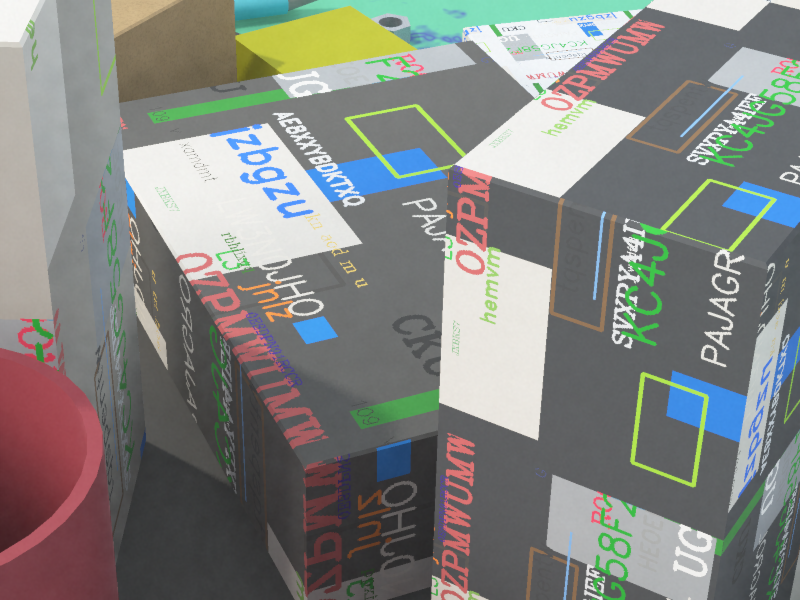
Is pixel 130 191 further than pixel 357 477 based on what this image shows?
Yes

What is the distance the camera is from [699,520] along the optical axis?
320 mm

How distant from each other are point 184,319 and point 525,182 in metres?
0.22

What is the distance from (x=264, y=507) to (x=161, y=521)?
0.117 feet

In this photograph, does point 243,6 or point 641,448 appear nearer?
point 641,448

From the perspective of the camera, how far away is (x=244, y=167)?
54.7cm

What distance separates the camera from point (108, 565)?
0.34m

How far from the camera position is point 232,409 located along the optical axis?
479 millimetres

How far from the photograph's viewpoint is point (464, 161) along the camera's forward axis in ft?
1.03

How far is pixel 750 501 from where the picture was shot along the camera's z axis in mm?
329

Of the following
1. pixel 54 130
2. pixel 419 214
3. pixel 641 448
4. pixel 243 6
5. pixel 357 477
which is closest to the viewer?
pixel 641 448

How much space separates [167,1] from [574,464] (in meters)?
0.34

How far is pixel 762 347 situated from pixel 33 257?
160mm

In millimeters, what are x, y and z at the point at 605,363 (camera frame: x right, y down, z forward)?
(37, 12, 314)

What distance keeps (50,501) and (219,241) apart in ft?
0.49

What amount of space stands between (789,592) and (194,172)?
0.787 feet

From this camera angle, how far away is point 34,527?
1.256 feet

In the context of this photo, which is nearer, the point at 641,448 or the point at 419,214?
the point at 641,448

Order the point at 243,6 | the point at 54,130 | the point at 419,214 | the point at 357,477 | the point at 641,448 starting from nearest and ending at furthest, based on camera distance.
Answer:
the point at 641,448 → the point at 54,130 → the point at 357,477 → the point at 419,214 → the point at 243,6

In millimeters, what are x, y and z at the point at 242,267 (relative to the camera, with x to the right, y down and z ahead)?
(-45, -9, 498)

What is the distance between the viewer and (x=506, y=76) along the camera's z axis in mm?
603

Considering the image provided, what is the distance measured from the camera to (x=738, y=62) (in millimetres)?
349

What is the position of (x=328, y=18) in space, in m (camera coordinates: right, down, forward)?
(-0.029, -0.113, 0.693)
